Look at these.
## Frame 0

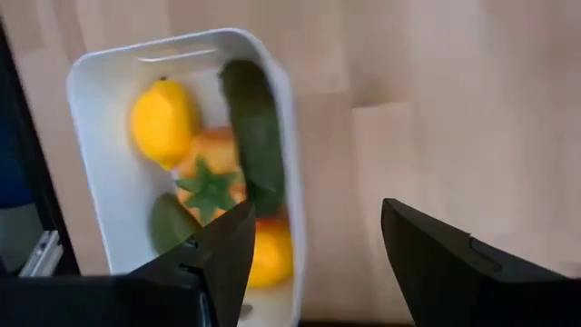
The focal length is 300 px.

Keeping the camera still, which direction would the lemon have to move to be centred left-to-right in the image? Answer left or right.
right

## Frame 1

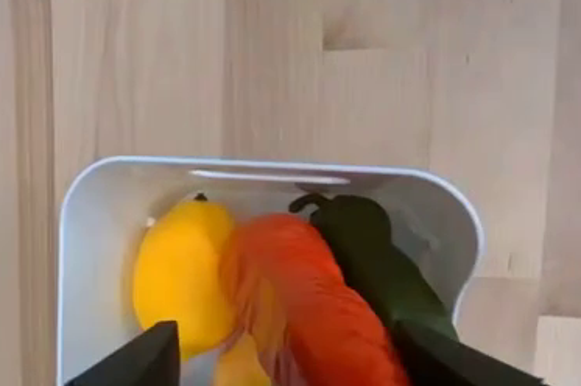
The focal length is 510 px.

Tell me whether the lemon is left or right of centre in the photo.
left

